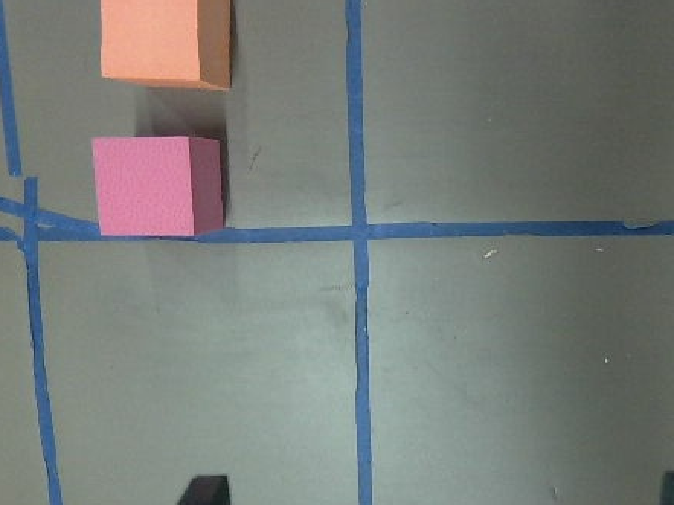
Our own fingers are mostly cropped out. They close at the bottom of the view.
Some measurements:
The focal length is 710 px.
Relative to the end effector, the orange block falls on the left.
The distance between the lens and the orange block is 40 centimeters.
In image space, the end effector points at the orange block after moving up.
